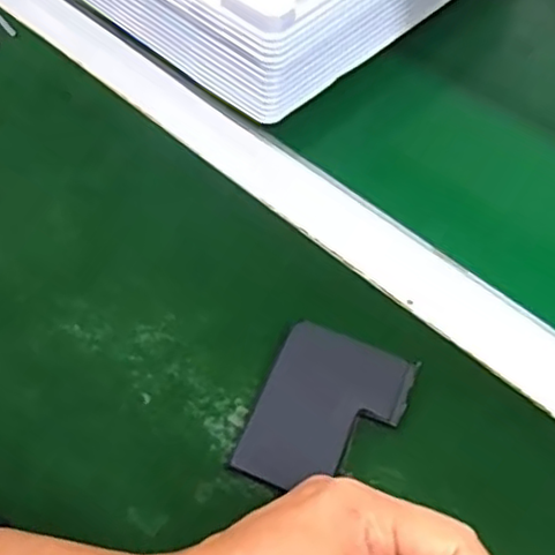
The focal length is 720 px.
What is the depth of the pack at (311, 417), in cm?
35.4
